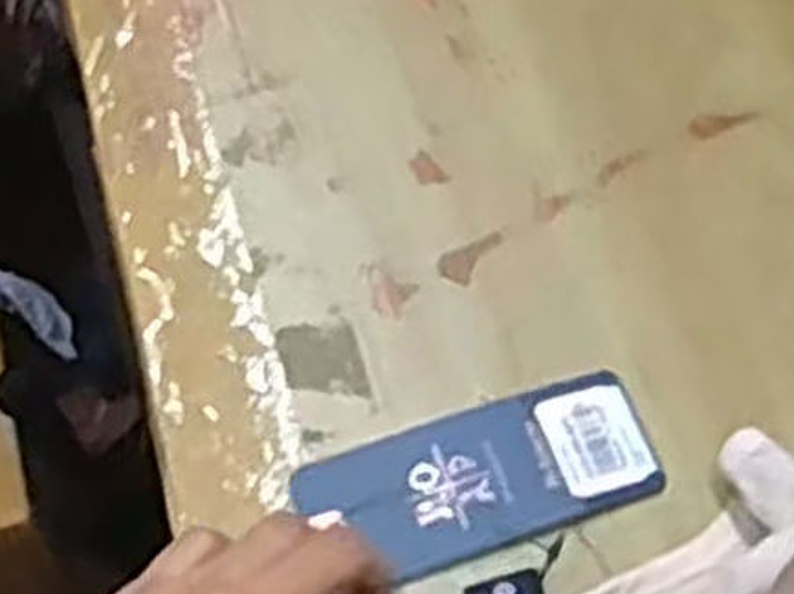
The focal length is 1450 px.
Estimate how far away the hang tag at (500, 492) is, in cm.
48.0
